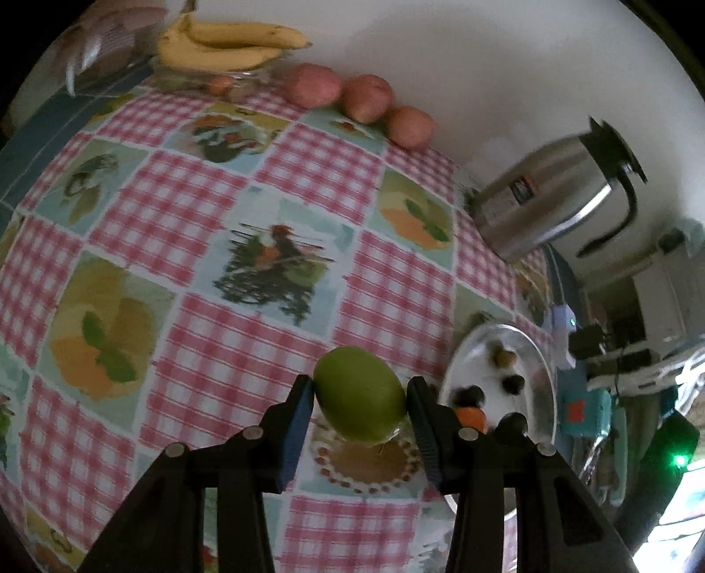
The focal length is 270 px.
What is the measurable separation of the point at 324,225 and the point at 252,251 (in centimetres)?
7.3

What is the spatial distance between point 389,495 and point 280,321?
0.174 metres

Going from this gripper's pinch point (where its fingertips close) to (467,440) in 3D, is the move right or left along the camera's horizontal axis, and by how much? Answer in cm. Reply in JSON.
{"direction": "right", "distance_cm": 3.2}

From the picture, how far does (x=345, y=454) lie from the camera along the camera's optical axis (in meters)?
0.192

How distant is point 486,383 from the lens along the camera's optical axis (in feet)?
0.905

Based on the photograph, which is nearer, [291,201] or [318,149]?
[291,201]

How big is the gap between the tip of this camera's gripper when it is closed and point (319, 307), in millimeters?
101

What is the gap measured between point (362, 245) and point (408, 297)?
0.220ft

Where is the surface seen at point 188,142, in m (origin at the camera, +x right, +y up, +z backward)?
(-0.178, 0.177, -0.204)

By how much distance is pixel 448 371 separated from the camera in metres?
0.216

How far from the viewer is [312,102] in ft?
0.900

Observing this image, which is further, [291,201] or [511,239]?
[511,239]

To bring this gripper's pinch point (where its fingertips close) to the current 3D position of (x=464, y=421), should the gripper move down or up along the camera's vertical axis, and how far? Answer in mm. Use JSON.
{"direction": "down", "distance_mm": 65}

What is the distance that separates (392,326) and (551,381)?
24.9 cm

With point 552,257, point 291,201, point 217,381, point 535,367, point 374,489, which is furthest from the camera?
point 552,257

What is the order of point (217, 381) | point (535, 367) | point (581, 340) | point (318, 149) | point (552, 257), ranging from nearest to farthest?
1. point (217, 381)
2. point (318, 149)
3. point (535, 367)
4. point (581, 340)
5. point (552, 257)

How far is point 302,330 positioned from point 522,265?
0.382 metres

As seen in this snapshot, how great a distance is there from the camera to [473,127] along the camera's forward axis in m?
0.335

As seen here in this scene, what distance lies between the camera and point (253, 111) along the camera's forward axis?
9.96 inches

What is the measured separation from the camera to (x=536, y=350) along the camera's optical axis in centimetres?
29.0

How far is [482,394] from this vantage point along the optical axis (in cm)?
24.1

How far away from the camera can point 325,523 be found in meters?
0.164

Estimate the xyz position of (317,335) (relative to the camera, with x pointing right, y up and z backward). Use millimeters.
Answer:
(-31, -20, -212)

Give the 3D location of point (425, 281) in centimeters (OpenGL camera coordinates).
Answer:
(7.2, 3.0, -27.7)

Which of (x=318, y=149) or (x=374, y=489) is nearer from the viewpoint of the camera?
(x=374, y=489)

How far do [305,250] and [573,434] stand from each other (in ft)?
1.615

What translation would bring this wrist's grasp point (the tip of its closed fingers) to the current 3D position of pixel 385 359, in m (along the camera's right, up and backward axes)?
(0.025, -0.008, -0.100)
